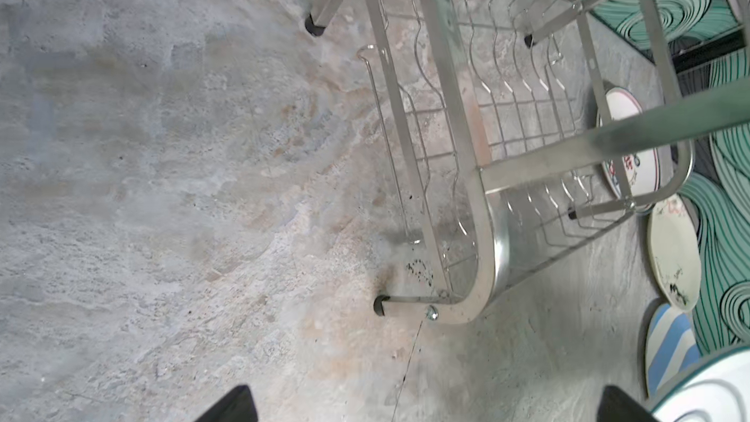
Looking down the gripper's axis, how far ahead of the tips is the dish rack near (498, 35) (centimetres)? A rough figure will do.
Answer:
~43 centimetres
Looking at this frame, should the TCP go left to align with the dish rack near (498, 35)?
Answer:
Nope
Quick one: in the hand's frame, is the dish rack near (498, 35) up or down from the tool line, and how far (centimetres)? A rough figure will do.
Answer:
Up 6 centimetres
